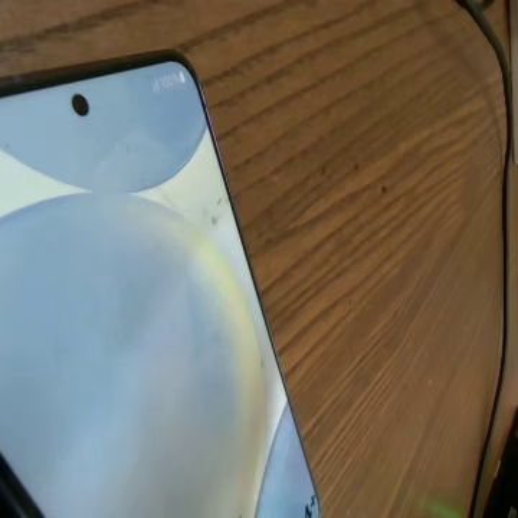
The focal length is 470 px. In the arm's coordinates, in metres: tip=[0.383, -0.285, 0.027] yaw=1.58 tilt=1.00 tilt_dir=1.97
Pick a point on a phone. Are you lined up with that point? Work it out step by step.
Phone: pixel (61, 302)
Where the gripper would land if lowered straight down: (195, 382)
Error right in the picture ≈ -0.032 m
Error up in the picture ≈ 0.025 m
Picture right, in the arm's axes = (cos(yaw), sin(yaw)) = (cos(1.58), sin(1.58)) = (-0.009, 1.000)
Picture up, in the arm's axes = (-sin(yaw), cos(yaw)) = (-1.000, -0.009)
Move = error right × picture right + error up × picture up = -0.032 × (-0.009, 1.000) + 0.025 × (-1.000, -0.009) = (-0.025, -0.032) m
Target = tip + move = (0.383, -0.285) + (-0.025, -0.032) = (0.358, -0.317) m
Distance to move = √((-0.025)² + (-0.032)²) = 0.041 m
Lined up (within 0.02 m)? 0.041 ≥ 0.02, so no
